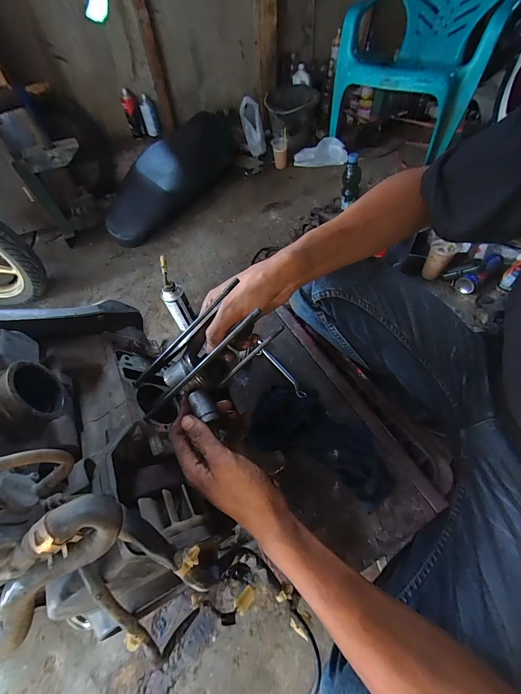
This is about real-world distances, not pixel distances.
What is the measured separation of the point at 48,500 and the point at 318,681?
0.316 metres

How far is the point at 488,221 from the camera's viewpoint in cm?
30.6

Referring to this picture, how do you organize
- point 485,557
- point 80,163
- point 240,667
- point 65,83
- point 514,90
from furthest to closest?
1. point 80,163
2. point 65,83
3. point 514,90
4. point 240,667
5. point 485,557

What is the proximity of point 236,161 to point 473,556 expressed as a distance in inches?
67.28

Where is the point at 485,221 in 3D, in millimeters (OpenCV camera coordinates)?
(252, -140, 307)

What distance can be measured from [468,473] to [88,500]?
0.457m

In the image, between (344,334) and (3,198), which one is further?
(3,198)

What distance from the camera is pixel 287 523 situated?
24.6 centimetres

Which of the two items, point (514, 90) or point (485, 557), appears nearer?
point (485, 557)

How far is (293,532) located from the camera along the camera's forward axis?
0.797ft

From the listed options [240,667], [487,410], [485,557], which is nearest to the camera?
[485,557]

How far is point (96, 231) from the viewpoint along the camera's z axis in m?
1.288

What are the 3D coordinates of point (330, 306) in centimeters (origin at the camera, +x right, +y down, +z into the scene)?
(10.2, -6.0, 40.2)

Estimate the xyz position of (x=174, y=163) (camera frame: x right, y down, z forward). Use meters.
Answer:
(-0.385, -0.820, 1.225)

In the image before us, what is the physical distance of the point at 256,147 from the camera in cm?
147.7

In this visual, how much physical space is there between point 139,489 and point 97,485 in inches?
1.95

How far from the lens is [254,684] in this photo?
0.470m

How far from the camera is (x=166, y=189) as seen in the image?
1221 mm

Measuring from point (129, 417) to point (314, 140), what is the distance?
5.822 feet

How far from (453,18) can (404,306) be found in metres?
1.443

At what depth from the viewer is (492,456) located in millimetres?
387

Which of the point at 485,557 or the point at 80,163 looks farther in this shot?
the point at 80,163

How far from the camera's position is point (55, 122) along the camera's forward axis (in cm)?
119.6
